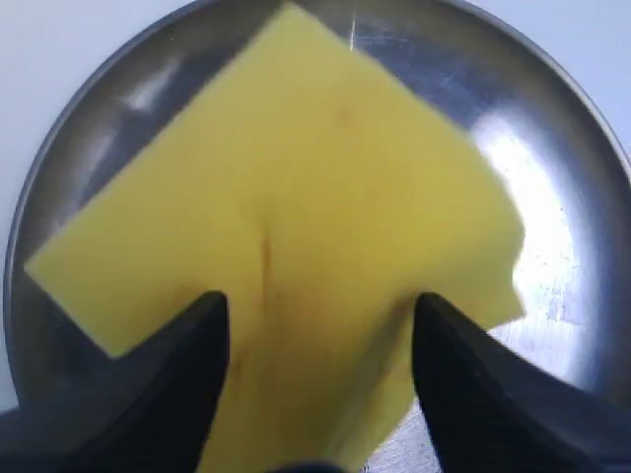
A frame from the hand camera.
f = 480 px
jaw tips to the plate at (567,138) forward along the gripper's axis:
3.6 in.
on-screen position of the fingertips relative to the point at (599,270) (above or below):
Below.
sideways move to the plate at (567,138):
3.9 in right.
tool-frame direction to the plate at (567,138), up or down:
Up.
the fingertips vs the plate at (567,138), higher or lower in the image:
Lower.
